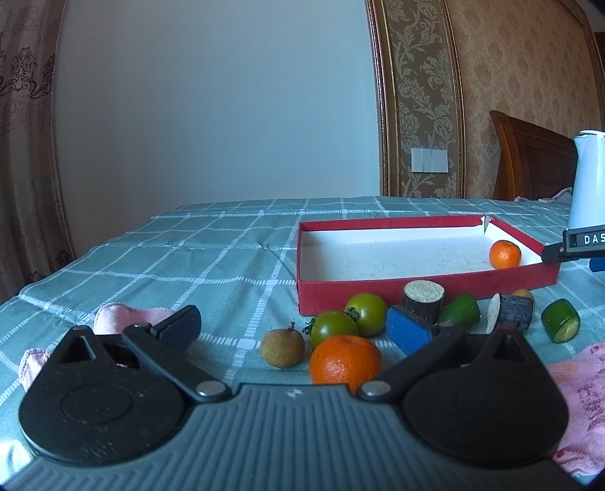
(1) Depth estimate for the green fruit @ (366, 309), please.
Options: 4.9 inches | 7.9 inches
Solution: 7.9 inches
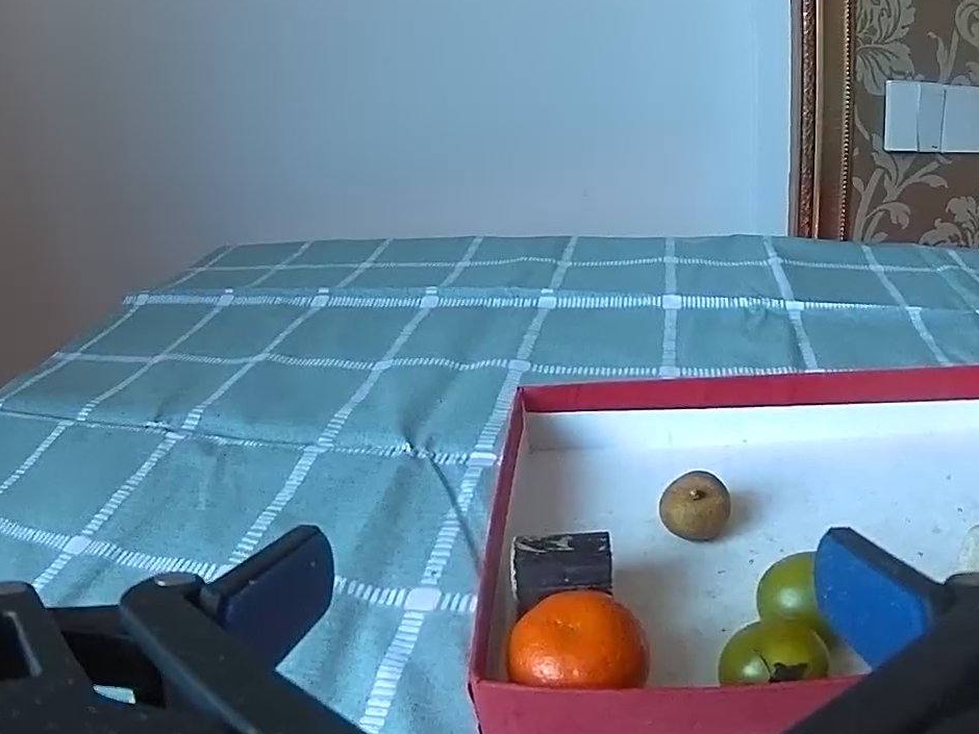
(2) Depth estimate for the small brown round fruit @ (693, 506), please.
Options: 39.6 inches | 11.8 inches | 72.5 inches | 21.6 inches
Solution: 11.8 inches
